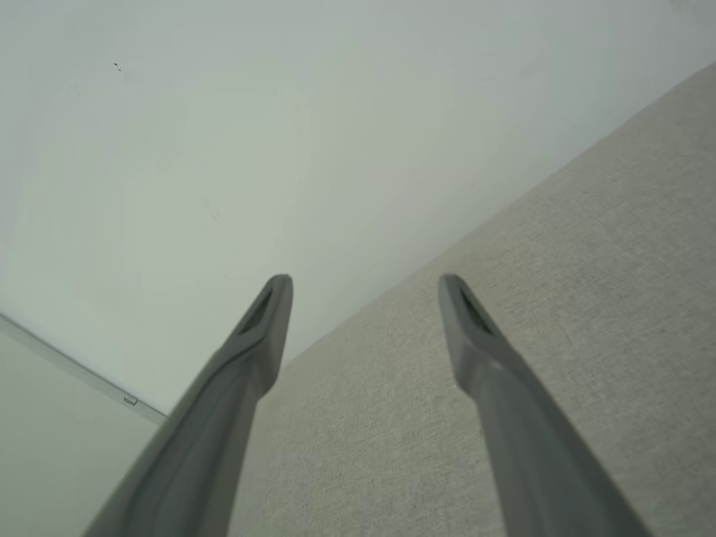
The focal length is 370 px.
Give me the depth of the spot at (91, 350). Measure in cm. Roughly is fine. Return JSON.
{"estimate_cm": 94}
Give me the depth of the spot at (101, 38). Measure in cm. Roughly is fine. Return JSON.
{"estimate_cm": 55}
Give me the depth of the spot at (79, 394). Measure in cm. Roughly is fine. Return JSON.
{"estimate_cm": 93}
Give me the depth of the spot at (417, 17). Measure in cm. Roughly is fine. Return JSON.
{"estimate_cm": 49}
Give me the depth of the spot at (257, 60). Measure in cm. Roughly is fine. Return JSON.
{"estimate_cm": 54}
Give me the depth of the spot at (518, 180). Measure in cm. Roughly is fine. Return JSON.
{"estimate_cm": 60}
